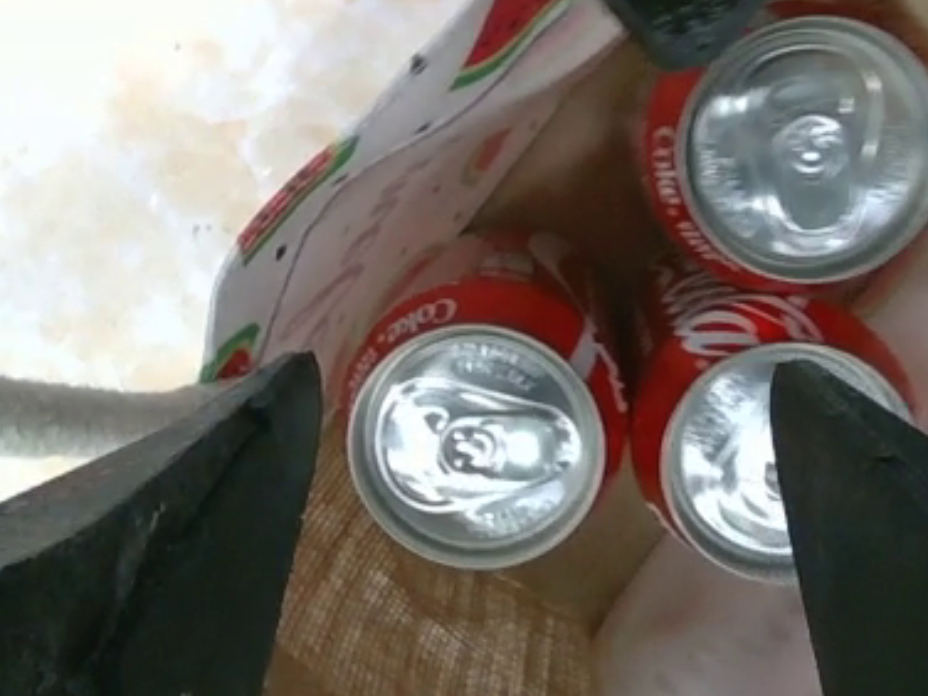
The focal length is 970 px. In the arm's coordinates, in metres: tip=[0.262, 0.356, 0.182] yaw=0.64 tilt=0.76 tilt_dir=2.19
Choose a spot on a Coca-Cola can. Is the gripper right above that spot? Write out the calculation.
Coca-Cola can: pixel (795, 161)
Where the gripper would land: (545, 288)
Gap right in the picture ≈ 0.050 m
Gap up in the picture ≈ 0.030 m
Picture right, in the arm's axes = (cos(yaw), sin(yaw)) = (cos(0.64), sin(0.64)) = (0.802, 0.597)
Picture up, in the arm's axes = (-sin(yaw), cos(yaw)) = (-0.597, 0.802)
Move = gap right * picture right + gap up * picture up = 0.050 * (0.802, 0.597) + 0.030 * (-0.597, 0.802) = (0.022, 0.054) m
Goal = tip + move = (0.262, 0.356) + (0.022, 0.054) = (0.284, 0.410) m
Distance to move = sqrt(0.022^2 + 0.054^2) = 0.058 m
Lined up (within 0.02 m)? 0.058 >= 0.02, so no
